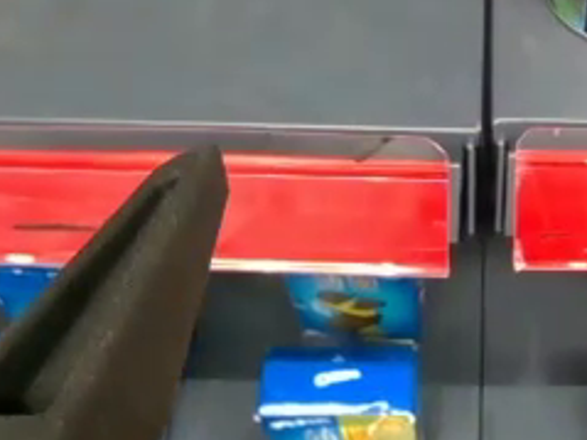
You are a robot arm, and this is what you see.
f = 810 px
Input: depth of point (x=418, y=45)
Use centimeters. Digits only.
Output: 26.7
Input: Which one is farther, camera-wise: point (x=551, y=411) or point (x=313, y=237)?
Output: point (x=551, y=411)
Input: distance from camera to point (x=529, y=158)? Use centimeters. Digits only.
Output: 23.8
